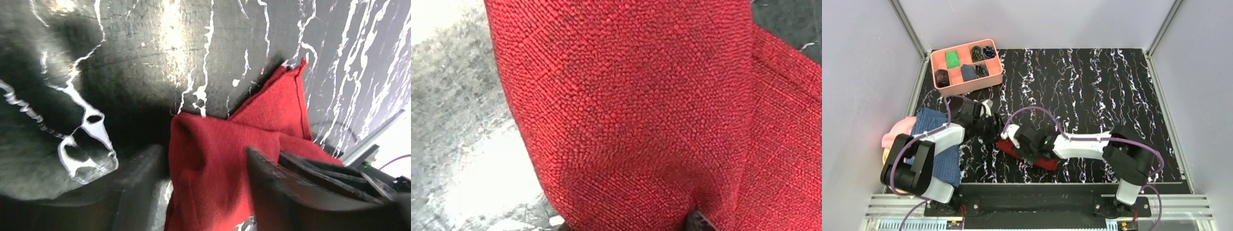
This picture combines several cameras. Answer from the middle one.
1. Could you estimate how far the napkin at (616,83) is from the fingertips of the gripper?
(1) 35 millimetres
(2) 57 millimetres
(2)
